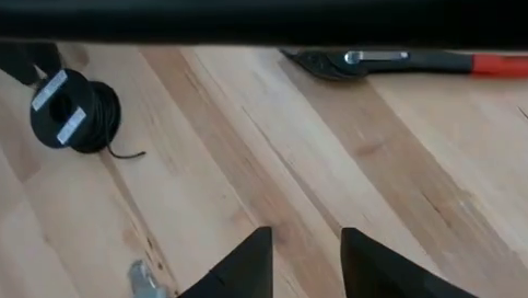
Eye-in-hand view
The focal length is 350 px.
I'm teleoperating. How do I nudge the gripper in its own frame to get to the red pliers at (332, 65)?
You'd move 0.030 m right, 0.044 m up and 0.169 m forward.
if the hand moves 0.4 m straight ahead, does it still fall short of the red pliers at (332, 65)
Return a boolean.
false
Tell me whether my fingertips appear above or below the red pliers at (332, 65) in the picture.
The fingertips appear below the red pliers at (332, 65) in the picture.
